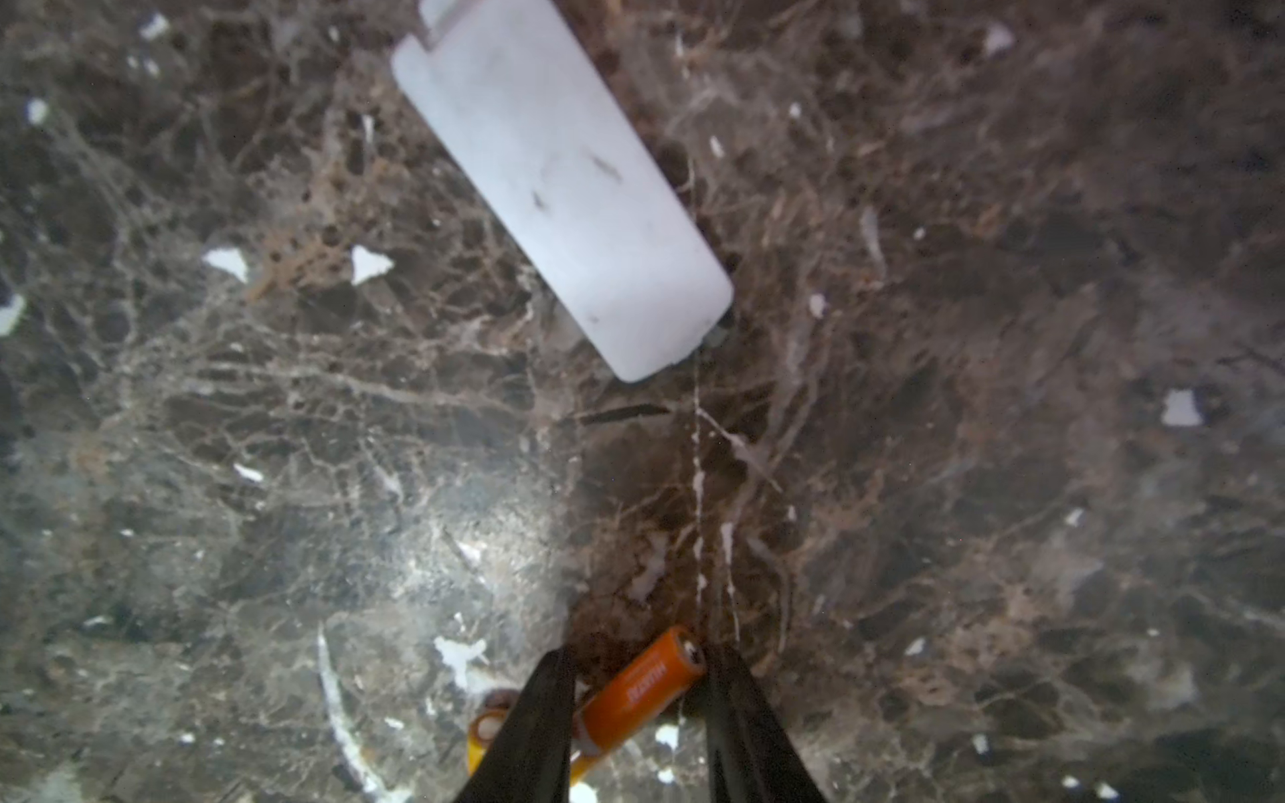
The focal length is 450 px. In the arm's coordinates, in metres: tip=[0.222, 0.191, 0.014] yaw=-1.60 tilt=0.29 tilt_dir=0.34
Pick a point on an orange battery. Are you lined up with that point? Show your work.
Orange battery: at (662, 673)
Going straight down, the gripper lands at: (632, 673)
Error right in the image ≈ 0.007 m
Error up in the image ≈ 0.004 m
Image right, in the arm's axes = (cos(yaw), sin(yaw)) = (cos(-1.60), sin(-1.60)) = (-0.029, -1.000)
Image up, in the arm's axes = (-sin(yaw), cos(yaw)) = (1.000, -0.029)
Move = error right · image right + error up · image up = 0.007 · (-0.029, -1.000) + 0.004 · (1.000, -0.029) = (0.004, -0.007) m
Target = tip + move = (0.222, 0.191) + (0.004, -0.007) = (0.226, 0.184) m
Distance to move = √(0.004² + (-0.007)²) = 0.008 m
Lined up (within 0.02 m)? 0.008 < 0.02, so yes
